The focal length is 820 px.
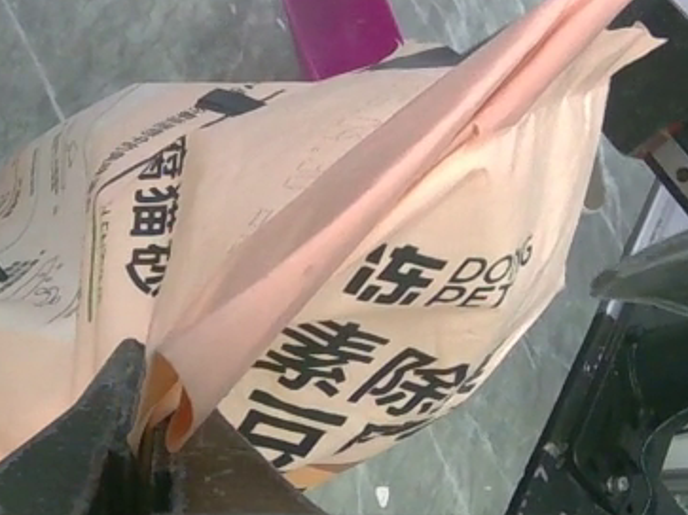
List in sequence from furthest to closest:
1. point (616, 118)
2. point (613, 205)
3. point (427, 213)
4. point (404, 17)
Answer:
point (613, 205) → point (404, 17) → point (616, 118) → point (427, 213)

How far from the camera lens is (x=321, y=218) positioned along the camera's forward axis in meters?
0.123

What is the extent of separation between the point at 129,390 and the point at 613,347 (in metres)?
0.495

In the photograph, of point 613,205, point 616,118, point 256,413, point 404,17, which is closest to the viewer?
point 256,413

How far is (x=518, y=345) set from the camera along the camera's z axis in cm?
51.9

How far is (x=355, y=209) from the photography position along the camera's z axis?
124mm

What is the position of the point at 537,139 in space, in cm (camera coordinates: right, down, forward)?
(3.2, -2.0, 14.6)

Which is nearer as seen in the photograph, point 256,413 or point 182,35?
point 256,413

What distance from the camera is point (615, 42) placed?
0.165 metres

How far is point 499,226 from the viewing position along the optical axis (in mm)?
147

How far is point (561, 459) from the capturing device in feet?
1.680

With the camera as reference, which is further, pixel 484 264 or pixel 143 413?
pixel 484 264

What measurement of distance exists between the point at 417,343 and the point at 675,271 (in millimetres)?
132

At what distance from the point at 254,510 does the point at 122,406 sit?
3.6 centimetres

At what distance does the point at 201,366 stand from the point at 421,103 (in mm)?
53

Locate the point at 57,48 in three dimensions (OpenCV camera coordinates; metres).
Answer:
(-0.137, -0.101, 0.375)

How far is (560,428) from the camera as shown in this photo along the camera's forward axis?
0.520 m

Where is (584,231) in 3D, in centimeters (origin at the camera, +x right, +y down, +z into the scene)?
(16.0, -1.7, 59.5)

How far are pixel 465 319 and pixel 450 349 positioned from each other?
1.0cm

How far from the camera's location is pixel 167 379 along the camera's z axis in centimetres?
11.5

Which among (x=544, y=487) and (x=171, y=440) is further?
(x=544, y=487)

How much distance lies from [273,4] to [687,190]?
246 millimetres

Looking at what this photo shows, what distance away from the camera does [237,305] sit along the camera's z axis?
4.67 inches
